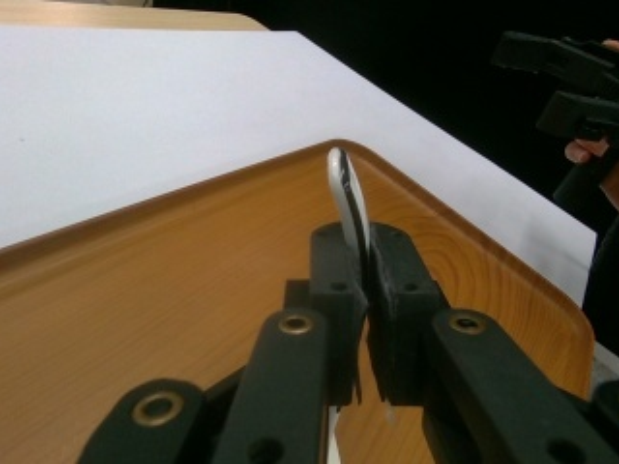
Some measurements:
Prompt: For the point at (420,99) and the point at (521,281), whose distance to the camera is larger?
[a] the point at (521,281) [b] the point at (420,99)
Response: b

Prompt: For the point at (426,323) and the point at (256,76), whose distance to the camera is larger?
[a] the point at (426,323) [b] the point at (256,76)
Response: b

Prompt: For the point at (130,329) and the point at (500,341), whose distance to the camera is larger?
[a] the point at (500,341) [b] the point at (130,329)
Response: b

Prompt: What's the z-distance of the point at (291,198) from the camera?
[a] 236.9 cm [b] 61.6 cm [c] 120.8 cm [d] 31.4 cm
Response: d

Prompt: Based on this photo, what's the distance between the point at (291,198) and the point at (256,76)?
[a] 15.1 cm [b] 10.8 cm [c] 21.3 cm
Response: c

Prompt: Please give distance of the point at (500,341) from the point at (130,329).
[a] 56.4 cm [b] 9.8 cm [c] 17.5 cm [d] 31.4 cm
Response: c

